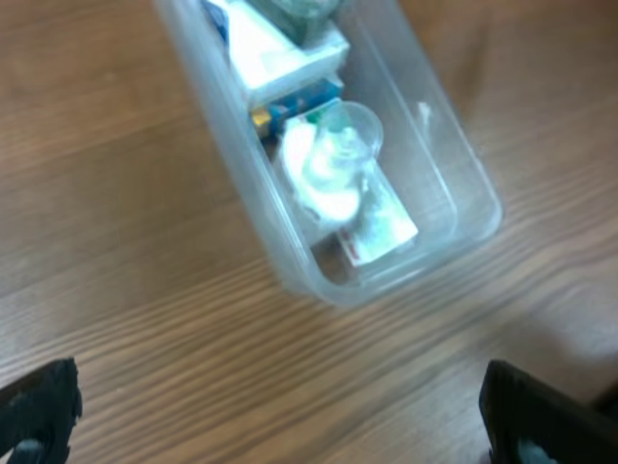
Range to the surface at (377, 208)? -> Depth: 31.3 centimeters.
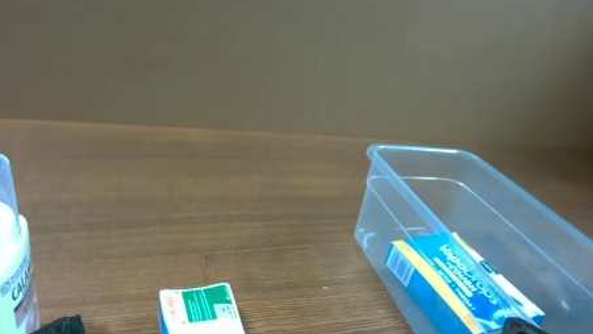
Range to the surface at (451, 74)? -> Depth: 69.4 centimeters.
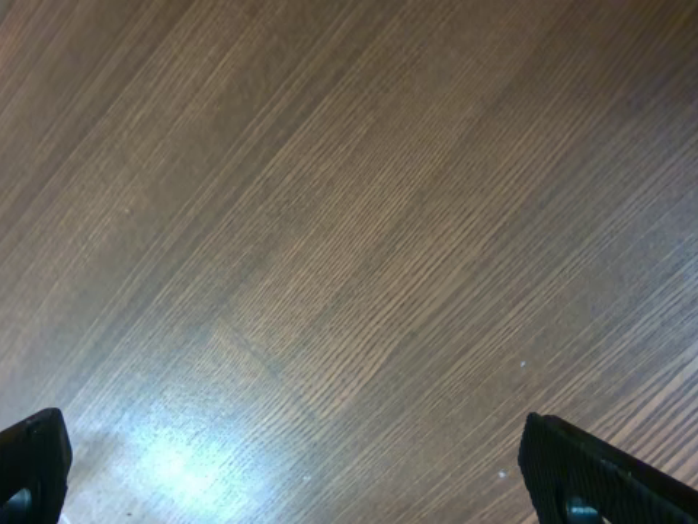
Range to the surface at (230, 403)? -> Depth: 31.6 centimeters.
